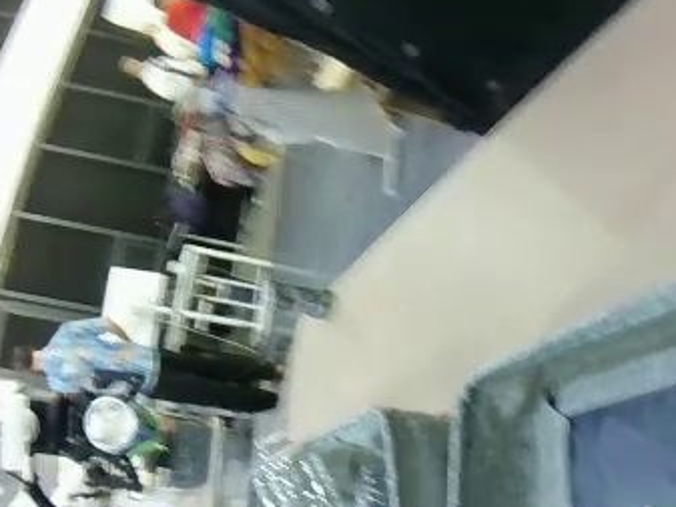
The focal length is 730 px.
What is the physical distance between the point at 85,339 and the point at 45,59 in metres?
2.983

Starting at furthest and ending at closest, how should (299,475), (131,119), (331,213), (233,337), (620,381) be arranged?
(131,119) → (233,337) → (331,213) → (299,475) → (620,381)

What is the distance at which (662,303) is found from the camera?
1.200 ft

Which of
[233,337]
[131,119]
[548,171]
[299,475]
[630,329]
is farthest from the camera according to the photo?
[131,119]

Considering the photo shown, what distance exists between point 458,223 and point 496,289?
134 mm

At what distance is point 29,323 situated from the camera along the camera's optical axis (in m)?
5.997

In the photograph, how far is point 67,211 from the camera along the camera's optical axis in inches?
248.65

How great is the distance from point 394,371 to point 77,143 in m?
6.232

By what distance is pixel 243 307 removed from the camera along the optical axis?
19.330ft

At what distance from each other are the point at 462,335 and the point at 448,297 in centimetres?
6.6

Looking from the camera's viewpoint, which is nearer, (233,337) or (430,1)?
(430,1)

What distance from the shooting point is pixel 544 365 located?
19.86 inches

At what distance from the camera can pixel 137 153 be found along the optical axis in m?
6.717

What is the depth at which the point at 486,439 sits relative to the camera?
0.539 meters

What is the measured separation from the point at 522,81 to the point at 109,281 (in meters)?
5.974

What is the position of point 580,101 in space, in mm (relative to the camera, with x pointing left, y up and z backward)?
(-215, 141, -618)

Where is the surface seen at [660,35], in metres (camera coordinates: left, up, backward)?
(-0.254, 0.182, -0.525)

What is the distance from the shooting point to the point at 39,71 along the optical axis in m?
6.179

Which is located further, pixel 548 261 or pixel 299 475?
pixel 299 475

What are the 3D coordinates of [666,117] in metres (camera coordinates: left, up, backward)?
(-0.245, 0.108, -0.502)

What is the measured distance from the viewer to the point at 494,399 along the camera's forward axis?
0.543m

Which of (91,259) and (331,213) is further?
(91,259)

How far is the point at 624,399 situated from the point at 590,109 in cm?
26.7
